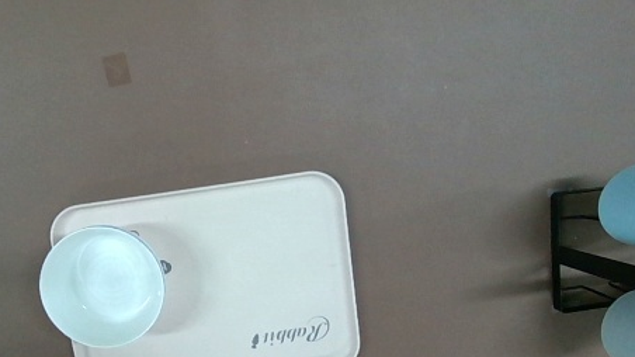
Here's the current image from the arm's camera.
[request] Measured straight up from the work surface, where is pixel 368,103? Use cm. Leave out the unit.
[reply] 0.0
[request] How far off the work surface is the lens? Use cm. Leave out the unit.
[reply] 57.1
